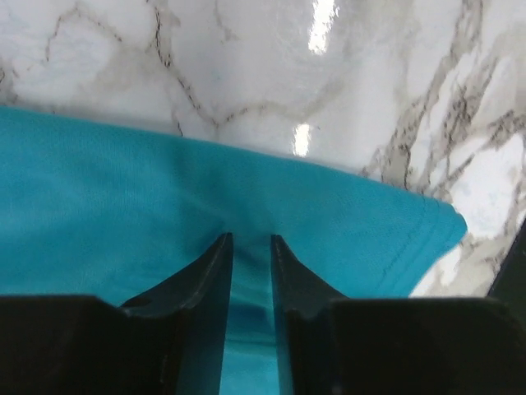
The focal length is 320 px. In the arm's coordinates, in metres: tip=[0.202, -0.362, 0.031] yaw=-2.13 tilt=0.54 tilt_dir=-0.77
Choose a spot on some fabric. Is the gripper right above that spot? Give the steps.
Fabric: at (108, 207)
Spot straight below the gripper: (250, 239)
Offset right in the image ≈ -0.060 m
Offset up in the image ≈ 0.020 m
Image right, in the arm's axes = (cos(yaw), sin(yaw)) = (cos(-2.13), sin(-2.13)) = (-0.531, -0.848)
Image up, in the arm's axes = (-sin(yaw), cos(yaw)) = (0.848, -0.531)
Move = offset right × image right + offset up × image up = -0.060 × (-0.531, -0.848) + 0.020 × (0.848, -0.531) = (0.049, 0.040) m
Target = tip + move = (0.202, -0.362) + (0.049, 0.040) = (0.251, -0.322) m
Length of the move = √(0.049² + 0.040²) = 0.063 m
Lined up (within 0.02 m)? 0.063 ≥ 0.02, so no
